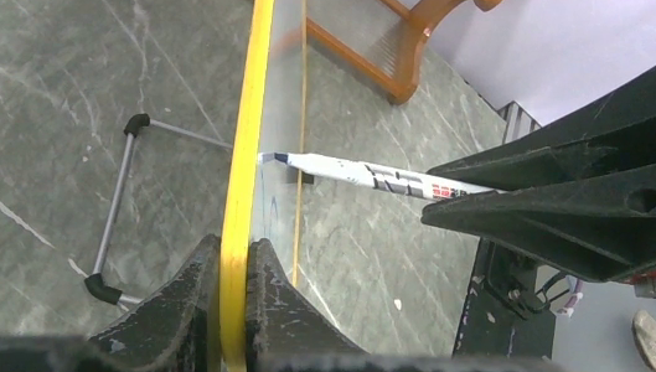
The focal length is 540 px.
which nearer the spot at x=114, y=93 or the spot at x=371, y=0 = spot at x=114, y=93
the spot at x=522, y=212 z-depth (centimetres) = 21.7
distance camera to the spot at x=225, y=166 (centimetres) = 45.5
